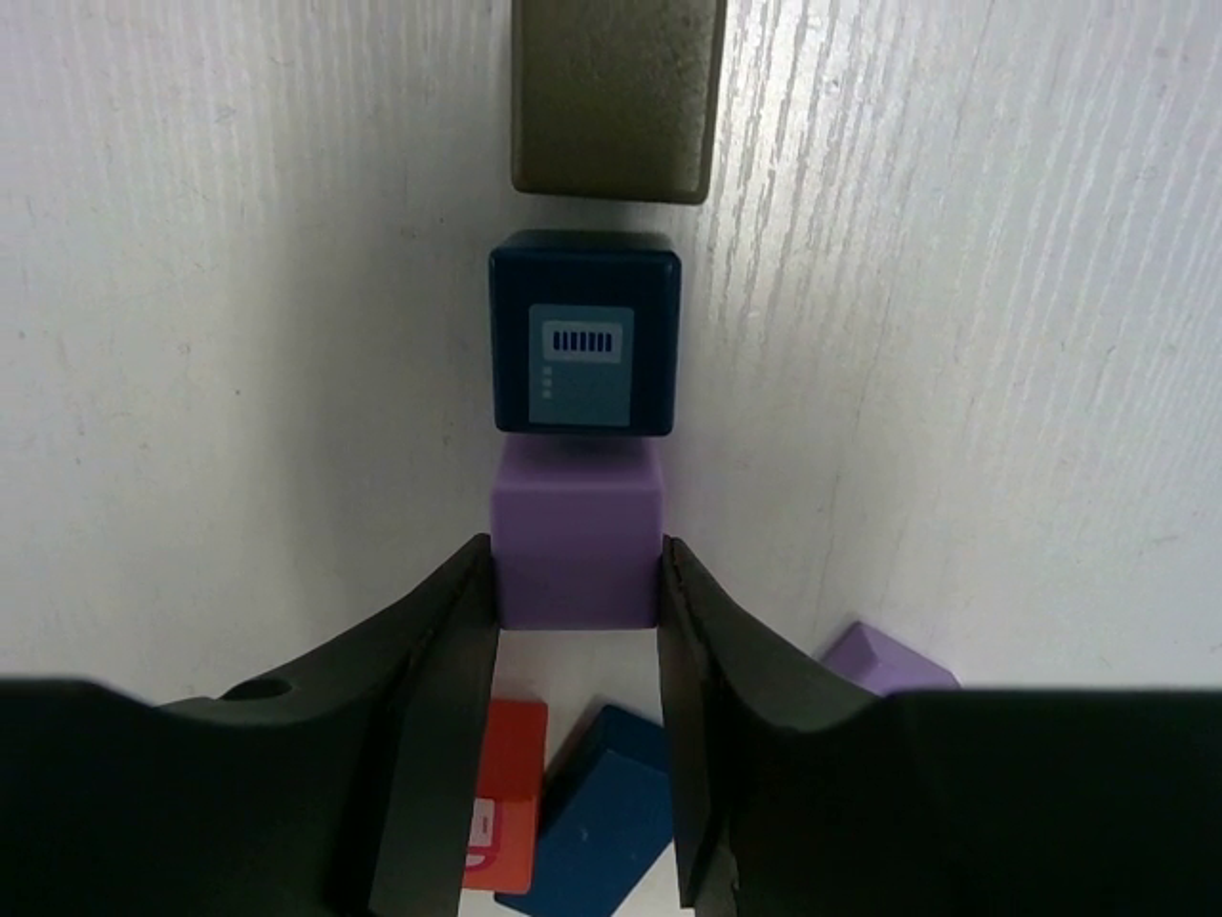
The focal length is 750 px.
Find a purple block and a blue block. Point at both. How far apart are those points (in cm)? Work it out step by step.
Purple block: at (575, 501), depth: about 12.6 cm
Blue block: at (583, 300), depth: about 11.4 cm
Difference in the image plane: about 3.1 cm
Depth difference = 12.6 - 11.4 = 1.2 cm
Total distance = sqrt(difference in the image plane^2 + depth difference^2) = sqrt(3.1^2 + 1.2^2) = 3.3 cm
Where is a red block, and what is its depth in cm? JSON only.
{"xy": [499, 849], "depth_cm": 15.8}
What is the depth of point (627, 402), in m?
0.120
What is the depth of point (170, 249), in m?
0.141
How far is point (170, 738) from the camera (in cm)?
4.2
